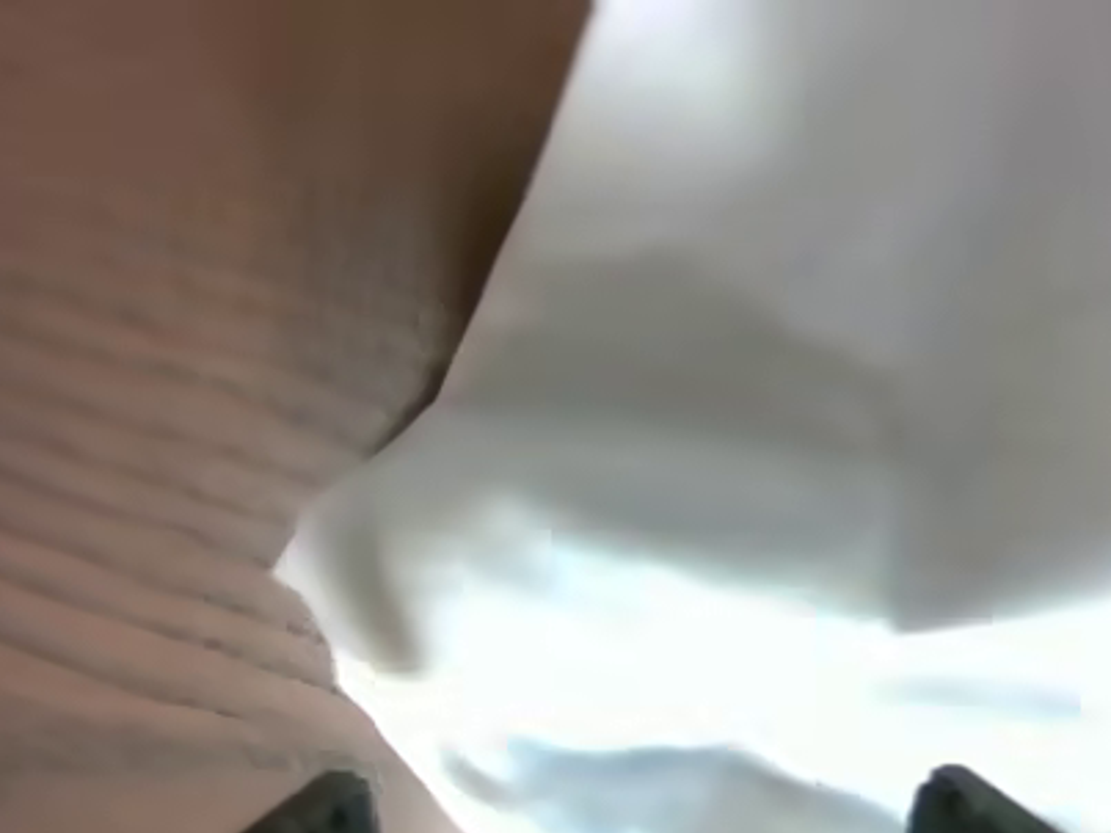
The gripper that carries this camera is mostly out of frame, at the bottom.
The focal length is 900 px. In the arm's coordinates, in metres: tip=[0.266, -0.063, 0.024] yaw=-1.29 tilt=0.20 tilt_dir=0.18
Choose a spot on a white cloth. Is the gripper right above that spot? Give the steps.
White cloth: pixel (960, 445)
Going straight down, the gripper lands at: (636, 689)
Gap right in the image ≈ 0.042 m
Gap up in the image ≈ 0.034 m
Image right, in the arm's axes = (cos(yaw), sin(yaw)) = (cos(-1.29), sin(-1.29)) = (0.277, -0.961)
Image up, in the arm's axes = (-sin(yaw), cos(yaw)) = (0.961, 0.277)
Move = gap right × image right + gap up × image up = 0.042 × (0.277, -0.961) + 0.034 × (0.961, 0.277) = (0.044, -0.031) m
New position = tip + move = (0.266, -0.063) + (0.044, -0.031) = (0.310, -0.094) m
Distance to move = √(0.044² + (-0.031)²) = 0.054 m
Lined up (within 0.02 m)? 0.054 ≥ 0.02, so no
